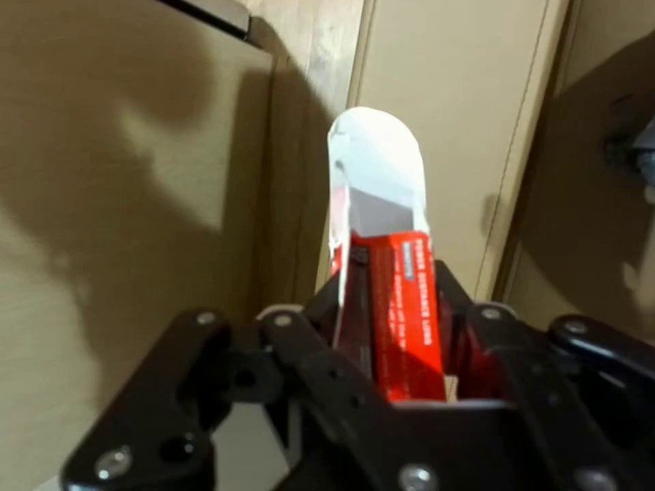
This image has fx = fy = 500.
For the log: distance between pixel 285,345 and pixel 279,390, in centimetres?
My estimate is 1.3 cm.

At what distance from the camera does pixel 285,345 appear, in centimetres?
The depth is 11.1 cm.

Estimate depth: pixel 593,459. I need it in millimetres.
Approximately 75 mm.

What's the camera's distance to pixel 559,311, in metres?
0.496 m from the camera.

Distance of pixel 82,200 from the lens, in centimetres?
Maybe 65.8 cm.

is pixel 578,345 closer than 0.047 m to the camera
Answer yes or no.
No

